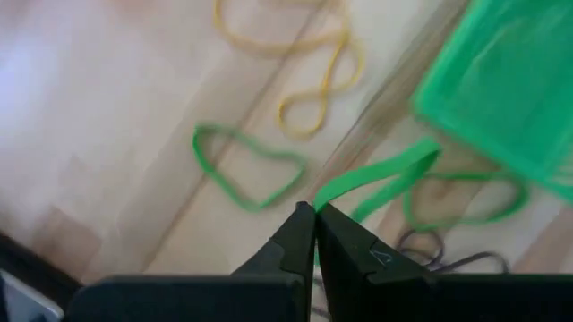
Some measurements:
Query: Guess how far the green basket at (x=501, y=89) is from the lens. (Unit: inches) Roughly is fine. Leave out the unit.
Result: 7
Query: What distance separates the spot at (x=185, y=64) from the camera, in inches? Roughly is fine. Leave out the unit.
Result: 7
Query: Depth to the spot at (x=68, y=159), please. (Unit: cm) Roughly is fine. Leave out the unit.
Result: 18
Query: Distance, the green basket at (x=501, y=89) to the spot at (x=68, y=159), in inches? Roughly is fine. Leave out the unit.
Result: 10
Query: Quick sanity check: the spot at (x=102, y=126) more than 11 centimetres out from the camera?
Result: yes
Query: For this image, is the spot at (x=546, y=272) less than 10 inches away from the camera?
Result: yes
